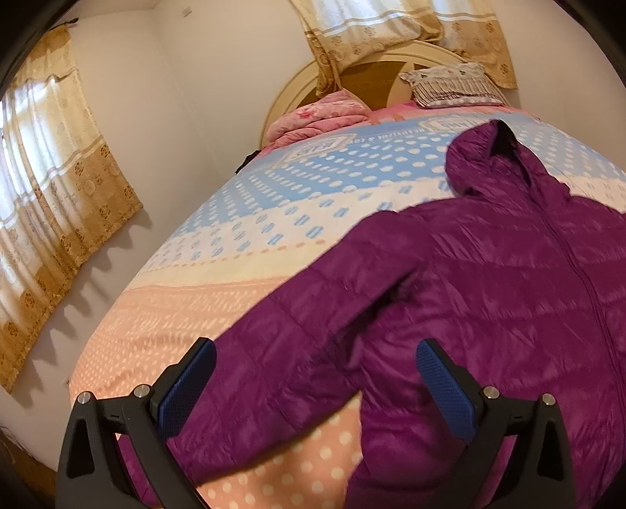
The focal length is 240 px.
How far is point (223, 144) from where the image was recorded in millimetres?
1842

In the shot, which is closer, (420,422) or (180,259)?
(420,422)

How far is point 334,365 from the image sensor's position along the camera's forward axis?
156mm

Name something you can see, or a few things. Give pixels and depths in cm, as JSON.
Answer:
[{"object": "bed", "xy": [204, 297], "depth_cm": 33.5}, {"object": "striped pillow", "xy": [450, 84], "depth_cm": 91.1}, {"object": "folded pink quilt", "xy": [317, 118], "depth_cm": 109.5}]

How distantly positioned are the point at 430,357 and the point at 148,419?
112 millimetres

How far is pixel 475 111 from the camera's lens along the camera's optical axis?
0.752 m

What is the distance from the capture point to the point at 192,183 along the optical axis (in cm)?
170.4

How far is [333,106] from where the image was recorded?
1.073 m

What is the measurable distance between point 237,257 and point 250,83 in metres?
1.783

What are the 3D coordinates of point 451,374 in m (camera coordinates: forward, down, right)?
(0.075, 0.041, 0.053)

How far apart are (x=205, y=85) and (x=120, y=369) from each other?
85.87 inches

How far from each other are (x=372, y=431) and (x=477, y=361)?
7.8 centimetres

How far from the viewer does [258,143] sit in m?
1.773

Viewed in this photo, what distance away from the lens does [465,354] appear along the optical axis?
12.1 cm

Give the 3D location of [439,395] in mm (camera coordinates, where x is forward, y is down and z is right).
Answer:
(79, 52, 51)

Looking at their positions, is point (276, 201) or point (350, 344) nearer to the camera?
point (350, 344)

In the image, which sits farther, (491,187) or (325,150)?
(325,150)

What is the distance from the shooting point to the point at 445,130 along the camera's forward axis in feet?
1.929
